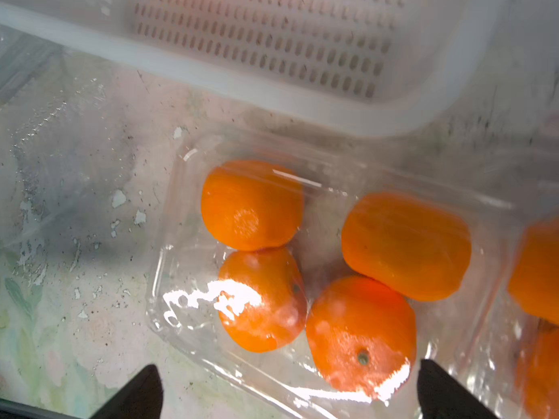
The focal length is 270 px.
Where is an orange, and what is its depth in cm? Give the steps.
Location: (406, 244)
Edges: (388, 286), (423, 204)
Span in pixels = √((423 − 388)² + (286 − 204)²) = 89 px
Actual span ≈ 5.2 cm
Distance = focal length × actual span ÷ span in pixels = 270 × 5.2 ÷ 89 = 15.8 cm
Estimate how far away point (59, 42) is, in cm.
17.9
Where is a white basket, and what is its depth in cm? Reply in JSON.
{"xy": [352, 49], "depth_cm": 22.3}
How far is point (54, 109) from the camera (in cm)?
34.1
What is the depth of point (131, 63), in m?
0.164
